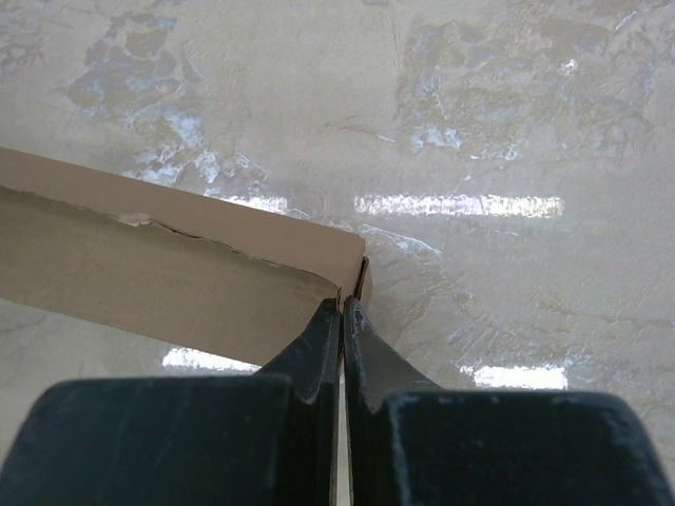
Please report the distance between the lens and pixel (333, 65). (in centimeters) 25.6 cm
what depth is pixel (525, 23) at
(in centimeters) 24.0 cm
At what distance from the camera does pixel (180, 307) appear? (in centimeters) 16.3 cm
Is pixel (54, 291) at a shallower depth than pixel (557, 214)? Yes
